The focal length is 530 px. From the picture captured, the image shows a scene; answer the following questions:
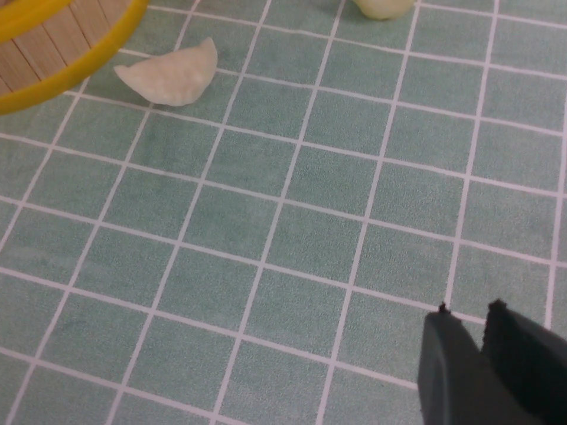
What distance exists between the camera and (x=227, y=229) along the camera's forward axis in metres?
0.30

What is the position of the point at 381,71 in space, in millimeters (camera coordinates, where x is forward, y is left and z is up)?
(343, -62, 89)

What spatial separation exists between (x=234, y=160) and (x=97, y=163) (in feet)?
0.28

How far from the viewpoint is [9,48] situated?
294 mm

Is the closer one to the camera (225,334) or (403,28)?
(225,334)

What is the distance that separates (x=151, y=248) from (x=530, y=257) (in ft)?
0.67

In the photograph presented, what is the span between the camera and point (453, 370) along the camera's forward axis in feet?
0.29

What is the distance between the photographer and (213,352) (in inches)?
10.76

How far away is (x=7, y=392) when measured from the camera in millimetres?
269

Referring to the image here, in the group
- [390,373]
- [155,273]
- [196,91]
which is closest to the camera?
[390,373]

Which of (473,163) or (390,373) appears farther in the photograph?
(473,163)

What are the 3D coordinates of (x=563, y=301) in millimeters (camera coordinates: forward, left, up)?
(276, -140, -45)

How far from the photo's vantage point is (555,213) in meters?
0.30

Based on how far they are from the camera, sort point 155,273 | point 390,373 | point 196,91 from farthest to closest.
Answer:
point 196,91
point 155,273
point 390,373

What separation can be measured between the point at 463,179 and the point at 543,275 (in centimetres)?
6.6

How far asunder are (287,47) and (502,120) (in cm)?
14.1

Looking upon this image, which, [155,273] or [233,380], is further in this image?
[155,273]

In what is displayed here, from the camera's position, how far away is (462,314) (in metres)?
0.28

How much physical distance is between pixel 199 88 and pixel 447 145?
0.15 meters

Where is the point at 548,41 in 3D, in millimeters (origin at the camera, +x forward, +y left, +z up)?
(345, -165, 107)

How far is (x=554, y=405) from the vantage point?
8.1 cm

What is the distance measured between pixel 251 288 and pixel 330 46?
0.17 metres

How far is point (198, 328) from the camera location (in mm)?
279
